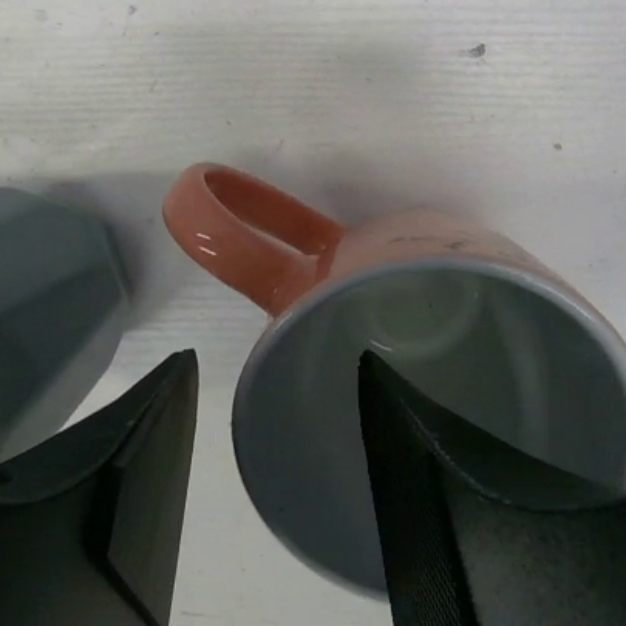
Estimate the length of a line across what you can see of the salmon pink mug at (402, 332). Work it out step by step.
Real size ≈ 6.5 cm
Edges: (235, 398), (553, 273)
Size in pixels = √((553 − 235)² + (398 − 273)²) = 342 px
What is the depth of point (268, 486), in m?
0.130
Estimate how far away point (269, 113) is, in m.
0.204
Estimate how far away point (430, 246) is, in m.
0.116
